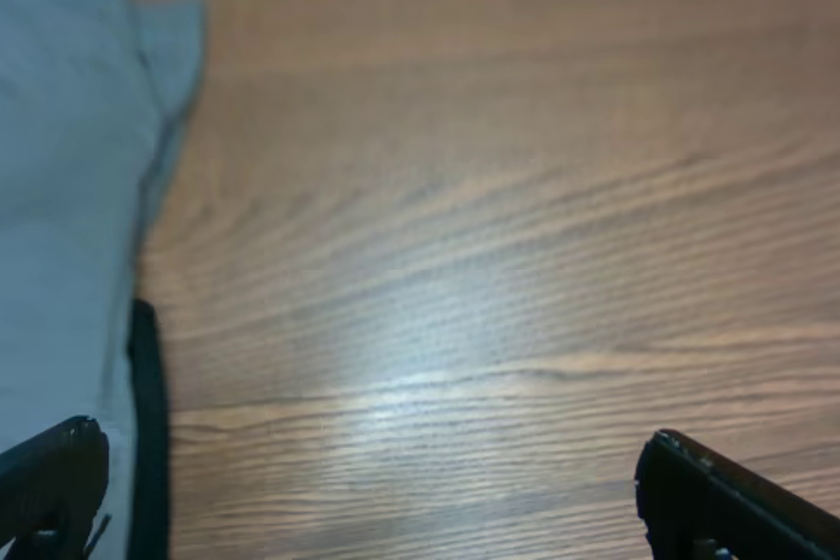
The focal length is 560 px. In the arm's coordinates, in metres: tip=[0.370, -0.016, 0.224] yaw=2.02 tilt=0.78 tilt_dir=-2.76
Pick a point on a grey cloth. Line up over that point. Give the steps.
Grey cloth: pixel (7, 94)
Spot straight below the gripper: (345, 442)
Offset right in the picture ~ -0.199 m
Offset up in the picture ~ 0.185 m
Picture right, in the arm's axes = (cos(yaw), sin(yaw)) = (cos(2.02), sin(2.02)) = (-0.434, 0.901)
Picture up, in the arm's axes = (-sin(yaw), cos(yaw)) = (-0.901, -0.434)
Move = offset right * picture right + offset up * picture up = -0.199 * (-0.434, 0.901) + 0.185 * (-0.901, -0.434) = (-0.080, -0.260) m
New position = tip + move = (0.370, -0.016) + (-0.080, -0.260) = (0.290, -0.276) m
Distance to move = sqrt((-0.080)**2 + (-0.260)**2) = 0.272 m
Lined up before the move (within 0.02 m)? 0.272 >= 0.02, so no
